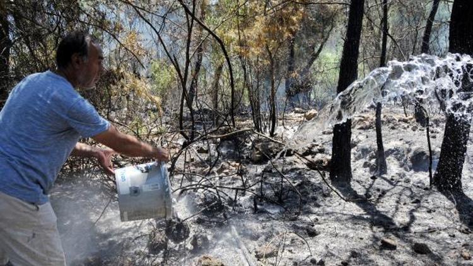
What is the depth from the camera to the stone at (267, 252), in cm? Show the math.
Edge pixels: (255, 253), (276, 250)
Actual size across the line of sight ≈ 20.0 cm
Size in the image = √((276 - 255)² + (253 - 250)²) = 21 px
Focal length ≈ 440 px
Distance from the camera = focal length · actual size / size in the image = 440 · 20.0 / 21 = 419.0 cm
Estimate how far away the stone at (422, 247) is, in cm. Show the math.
Edge pixels: (412, 248), (430, 249)
Actual size across the line of sight ≈ 17.5 cm
Size in the image = √((430 - 412)² + (249 - 248)²) = 18 px
Distance from the camera = focal length · actual size / size in the image = 440 · 17.5 / 18 = 427.8 cm
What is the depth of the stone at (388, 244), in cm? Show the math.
Edge pixels: (380, 242), (397, 246)
Actual size across the line of sight ≈ 16.6 cm
Size in the image = √((397 - 380)² + (246 - 242)²) = 17 px
Distance from the camera = focal length · actual size / size in the image = 440 · 16.6 / 17 = 429.6 cm
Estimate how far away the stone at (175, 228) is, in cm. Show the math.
Edge pixels: (177, 217), (177, 243)
Actual size across the line of sight ≈ 26.2 cm
Size in the image = 243 - 217 = 26 px
Distance from the camera = focal length · actual size / size in the image = 440 · 26.2 / 26 = 443.4 cm
